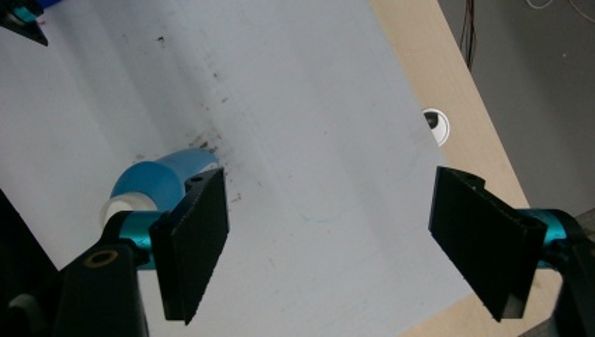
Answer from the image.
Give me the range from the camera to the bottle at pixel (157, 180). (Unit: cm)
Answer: It's roughly 21.8 centimeters from the lens.
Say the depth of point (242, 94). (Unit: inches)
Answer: 14.8 inches from the camera.
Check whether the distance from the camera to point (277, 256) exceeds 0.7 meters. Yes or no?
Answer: no
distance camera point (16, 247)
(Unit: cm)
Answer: About 38.5 centimeters.
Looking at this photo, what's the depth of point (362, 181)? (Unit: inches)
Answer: Somewhere near 15.7 inches.
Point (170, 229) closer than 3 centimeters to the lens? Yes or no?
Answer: no
